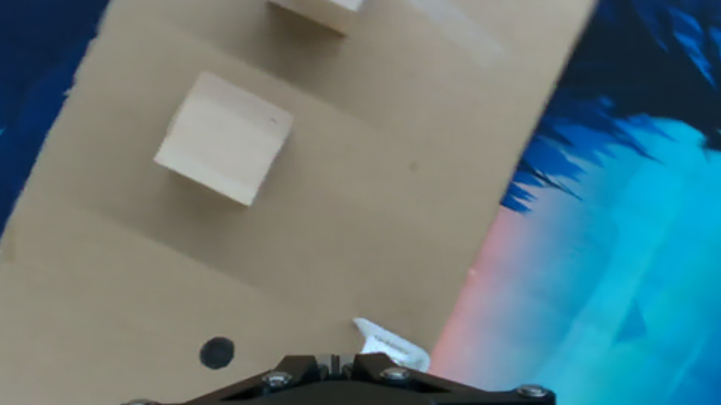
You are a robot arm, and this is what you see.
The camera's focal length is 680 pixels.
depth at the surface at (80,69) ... 17 in
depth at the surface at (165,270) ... 17 in
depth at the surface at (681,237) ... 19 in
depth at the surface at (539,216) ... 19 in
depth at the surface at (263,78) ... 18 in
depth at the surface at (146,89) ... 17 in
